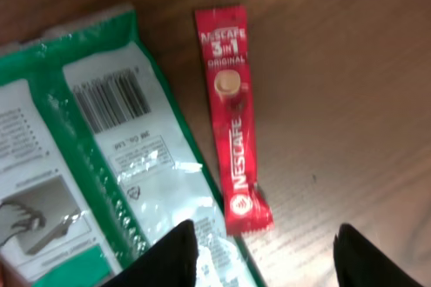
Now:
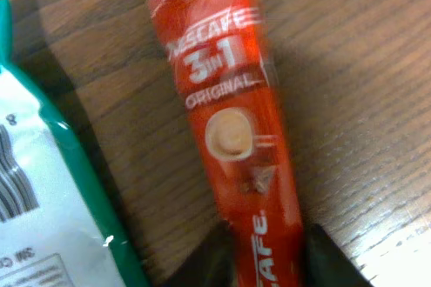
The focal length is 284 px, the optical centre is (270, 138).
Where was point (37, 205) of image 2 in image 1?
[150, 111]
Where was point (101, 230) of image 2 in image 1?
[180, 125]
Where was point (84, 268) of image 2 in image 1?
[172, 143]
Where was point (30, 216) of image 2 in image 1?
[147, 116]
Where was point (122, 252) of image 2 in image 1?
[189, 136]
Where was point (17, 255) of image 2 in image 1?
[141, 135]
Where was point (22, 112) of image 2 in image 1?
[141, 65]
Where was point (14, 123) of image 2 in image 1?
[137, 70]
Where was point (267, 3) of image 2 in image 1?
[257, 19]
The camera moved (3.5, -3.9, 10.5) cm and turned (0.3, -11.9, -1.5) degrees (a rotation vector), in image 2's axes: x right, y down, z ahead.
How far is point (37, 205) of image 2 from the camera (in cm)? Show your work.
Match in image 1: (150, 111)
Lens distortion: small
Without the rotation = (150, 111) rotated by (-0.3, 11.9, 1.5) degrees = (215, 112)
Disparity in x = 215 - 37 = 178 px
Pixels from centre = 215 - 270 = -55 px
Depth = (focal length * move right - pixels from centre * move ahead) / disparity = (284 * 3.5 - (-55) * 10.5) / 178 = (994 - (-577.5)) / 178 = 1571.5 / 178 = 8.8 cm
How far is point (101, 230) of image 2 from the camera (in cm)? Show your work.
Match in image 1: (180, 125)
Lens distortion: small
Without the rotation = (180, 125) rotated by (-0.3, 11.9, 1.5) degrees = (242, 126)
Disparity in x = 242 - 101 = 141 px
Pixels from centre = 242 - 270 = -28 px
Depth = (focal length * move right - pixels from centre * move ahead) / disparity = (284 * 3.5 - (-28) * 10.5) / 141 = (994 - (-294)) / 141 = 1288 / 141 = 9.1 cm
